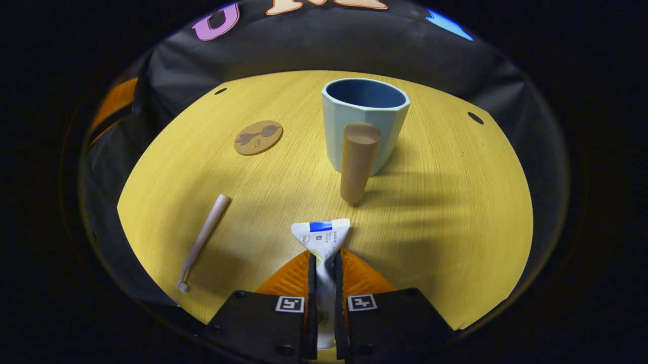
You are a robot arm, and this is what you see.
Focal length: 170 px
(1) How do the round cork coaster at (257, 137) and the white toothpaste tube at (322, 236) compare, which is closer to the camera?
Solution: It's the white toothpaste tube.
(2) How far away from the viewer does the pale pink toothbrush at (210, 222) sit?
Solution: Roughly 6.3 in from the viewpoint.
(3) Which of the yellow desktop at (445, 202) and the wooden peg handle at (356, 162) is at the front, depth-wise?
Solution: The closer one is the wooden peg handle.
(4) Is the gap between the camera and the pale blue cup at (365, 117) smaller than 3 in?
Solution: No.
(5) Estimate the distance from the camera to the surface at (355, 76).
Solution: 14.4 in, roughly.
